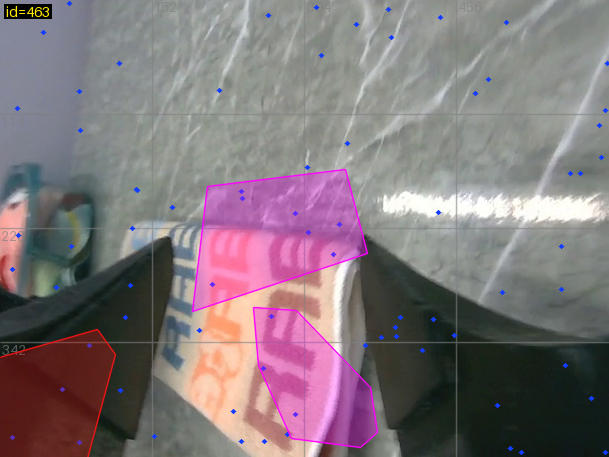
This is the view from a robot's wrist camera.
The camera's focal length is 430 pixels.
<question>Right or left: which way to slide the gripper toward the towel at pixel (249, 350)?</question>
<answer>Left for the towel at pixel (249, 350).</answer>
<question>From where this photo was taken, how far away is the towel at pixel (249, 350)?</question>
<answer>It's 9.9in away.</answer>
